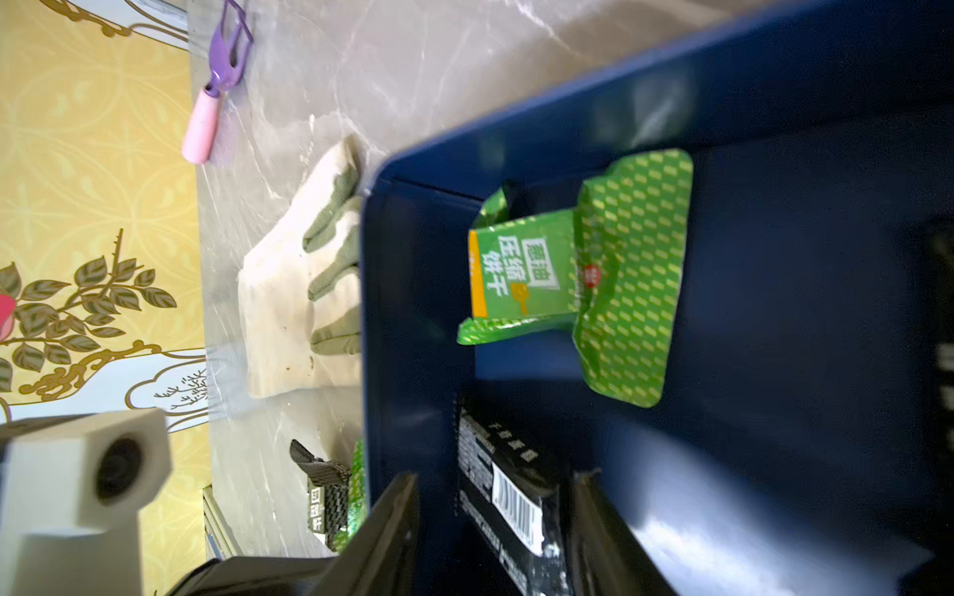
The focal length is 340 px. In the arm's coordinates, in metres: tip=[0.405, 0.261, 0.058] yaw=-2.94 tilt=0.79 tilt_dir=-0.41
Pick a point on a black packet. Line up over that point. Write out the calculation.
Black packet: at (515, 487)
Going straight down, the gripper lands at: (513, 469)
Gap right in the picture: about 0.002 m
Gap up in the picture: about -0.004 m
Picture right, in the arm's axes = (cos(yaw), sin(yaw)) = (cos(-2.94), sin(-2.94)) = (-0.980, -0.200)
Picture up, in the arm's axes = (-sin(yaw), cos(yaw)) = (0.200, -0.980)
Move = gap right * picture right + gap up * picture up = 0.002 * (-0.980, -0.200) + (-0.004) * (0.200, -0.980) = (-0.003, 0.004) m
Target = tip + move = (0.405, 0.261) + (-0.003, 0.004) = (0.402, 0.265) m
Distance to move = sqrt((-0.003)^2 + 0.004^2) = 0.005 m
Lined up before moving (within 0.02 m)? 0.005 < 0.02, so yes
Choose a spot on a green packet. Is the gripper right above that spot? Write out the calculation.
Green packet: at (614, 243)
Going straight down, the gripper lands at: (513, 469)
Gap right in the picture: about 0.023 m
Gap up in the picture: about 0.067 m
Picture right, in the arm's axes = (cos(yaw), sin(yaw)) = (cos(-2.94), sin(-2.94)) = (-0.980, -0.200)
Picture up, in the arm's axes = (-sin(yaw), cos(yaw)) = (0.200, -0.980)
Move = gap right * picture right + gap up * picture up = 0.023 * (-0.980, -0.200) + 0.067 * (0.200, -0.980) = (-0.009, -0.070) m
Target = tip + move = (0.405, 0.261) + (-0.009, -0.070) = (0.396, 0.191) m
Distance to move = sqrt((-0.009)^2 + (-0.070)^2) = 0.071 m
Lined up (within 0.02 m)? 0.071 >= 0.02, so no
